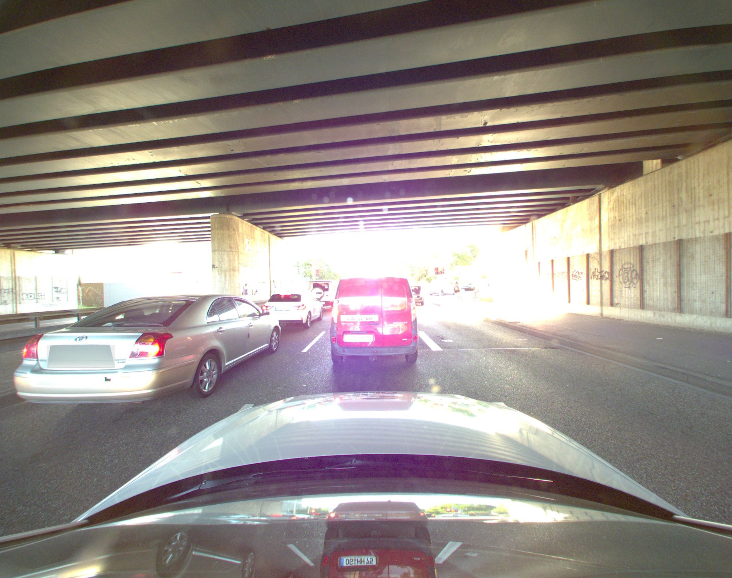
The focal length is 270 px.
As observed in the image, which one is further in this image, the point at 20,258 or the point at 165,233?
the point at 20,258

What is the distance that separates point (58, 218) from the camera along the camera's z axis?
582 inches

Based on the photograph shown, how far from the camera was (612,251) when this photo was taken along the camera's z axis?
969cm

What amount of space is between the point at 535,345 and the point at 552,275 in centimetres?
786

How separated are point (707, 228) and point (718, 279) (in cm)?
129

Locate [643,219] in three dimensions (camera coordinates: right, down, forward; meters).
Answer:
(8.52, -2.08, 8.56)

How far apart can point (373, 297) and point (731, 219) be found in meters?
8.74

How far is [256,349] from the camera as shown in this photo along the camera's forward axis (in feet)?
18.3

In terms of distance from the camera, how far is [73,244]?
20.7 m

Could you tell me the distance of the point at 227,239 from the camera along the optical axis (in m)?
12.4

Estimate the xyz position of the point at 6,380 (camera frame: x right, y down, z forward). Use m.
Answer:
(-5.64, 1.41, 4.23)

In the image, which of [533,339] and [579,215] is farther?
[579,215]

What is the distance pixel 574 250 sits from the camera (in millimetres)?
11556

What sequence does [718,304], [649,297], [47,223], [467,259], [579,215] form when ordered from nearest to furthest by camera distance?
[718,304], [649,297], [579,215], [47,223], [467,259]

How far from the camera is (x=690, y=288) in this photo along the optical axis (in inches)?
289

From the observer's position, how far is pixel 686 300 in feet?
24.4

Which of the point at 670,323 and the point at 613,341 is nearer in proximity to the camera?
the point at 613,341

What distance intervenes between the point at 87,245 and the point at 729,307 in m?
34.4

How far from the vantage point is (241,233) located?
1320 centimetres

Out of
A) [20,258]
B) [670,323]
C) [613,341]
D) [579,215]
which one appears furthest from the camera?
[20,258]

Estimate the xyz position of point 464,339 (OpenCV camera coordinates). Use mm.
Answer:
(2663, 1462, 7805)

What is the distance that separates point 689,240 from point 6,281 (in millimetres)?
36369

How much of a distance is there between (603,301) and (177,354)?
12978 mm
